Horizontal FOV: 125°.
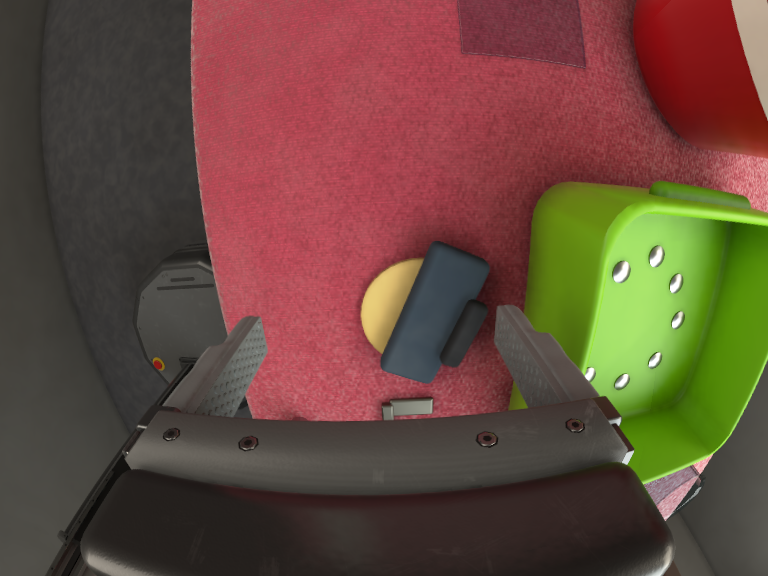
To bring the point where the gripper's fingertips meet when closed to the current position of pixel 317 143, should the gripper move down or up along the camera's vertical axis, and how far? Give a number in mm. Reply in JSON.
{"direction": "up", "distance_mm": 131}

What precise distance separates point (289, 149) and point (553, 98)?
0.711 feet

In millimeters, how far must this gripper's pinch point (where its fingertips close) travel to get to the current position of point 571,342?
134

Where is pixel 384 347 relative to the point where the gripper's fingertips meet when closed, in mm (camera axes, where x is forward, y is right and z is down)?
(144, 3, 33)

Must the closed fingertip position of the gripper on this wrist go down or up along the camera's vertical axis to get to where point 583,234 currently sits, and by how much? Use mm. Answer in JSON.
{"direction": "up", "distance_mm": 52}

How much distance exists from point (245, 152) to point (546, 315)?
26.7 centimetres

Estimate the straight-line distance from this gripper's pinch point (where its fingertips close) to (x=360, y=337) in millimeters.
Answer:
152

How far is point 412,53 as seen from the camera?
0.737 ft

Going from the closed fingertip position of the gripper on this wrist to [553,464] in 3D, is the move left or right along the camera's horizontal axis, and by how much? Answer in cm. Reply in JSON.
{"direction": "right", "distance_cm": 3.5}

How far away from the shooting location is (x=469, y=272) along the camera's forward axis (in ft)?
0.854

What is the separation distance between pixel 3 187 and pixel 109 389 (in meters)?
1.081

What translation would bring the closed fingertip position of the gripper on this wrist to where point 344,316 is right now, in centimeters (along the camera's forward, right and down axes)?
(14.1, -3.2, 0.5)

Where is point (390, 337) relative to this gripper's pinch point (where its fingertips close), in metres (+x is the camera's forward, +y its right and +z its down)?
(0.130, 0.008, 0.022)

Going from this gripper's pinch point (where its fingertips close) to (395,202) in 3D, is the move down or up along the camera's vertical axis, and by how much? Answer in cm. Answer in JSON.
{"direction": "up", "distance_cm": 8.6}

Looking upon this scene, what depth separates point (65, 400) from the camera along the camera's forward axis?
103.9 centimetres

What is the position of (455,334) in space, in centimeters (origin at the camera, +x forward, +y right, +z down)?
(27.1, 5.6, 3.7)

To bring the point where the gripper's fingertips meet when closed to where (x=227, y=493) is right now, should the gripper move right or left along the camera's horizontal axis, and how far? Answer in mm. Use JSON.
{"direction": "left", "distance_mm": 27}

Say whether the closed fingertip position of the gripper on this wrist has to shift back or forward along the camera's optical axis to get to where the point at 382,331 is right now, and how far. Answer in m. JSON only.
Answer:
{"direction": "forward", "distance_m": 0.138}

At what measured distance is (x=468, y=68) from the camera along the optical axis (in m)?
0.228

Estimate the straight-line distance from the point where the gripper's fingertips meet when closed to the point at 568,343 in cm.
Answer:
13.6
